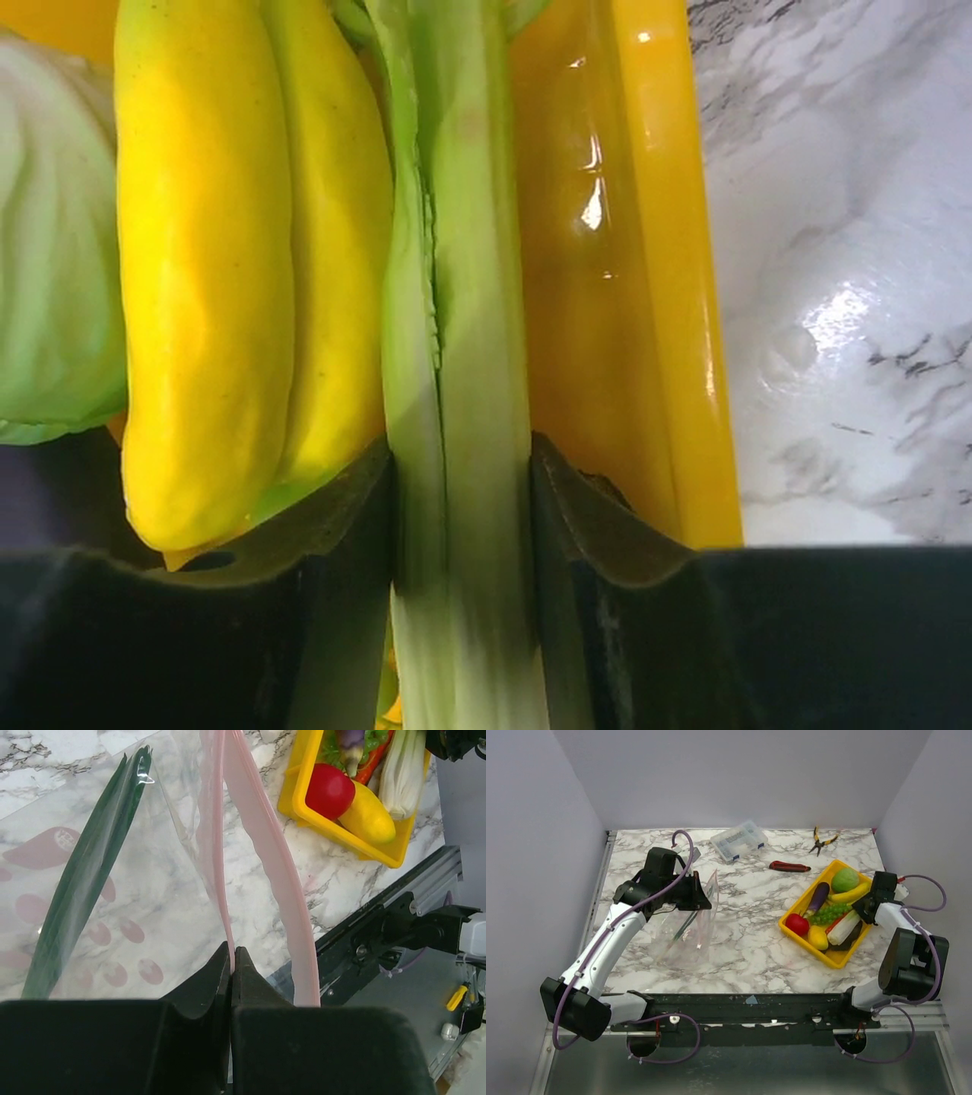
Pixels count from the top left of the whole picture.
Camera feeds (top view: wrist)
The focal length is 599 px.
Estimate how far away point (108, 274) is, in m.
0.129
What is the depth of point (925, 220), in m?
0.148
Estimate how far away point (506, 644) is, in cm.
11.3
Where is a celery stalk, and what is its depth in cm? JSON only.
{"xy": [464, 228], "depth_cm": 10.8}
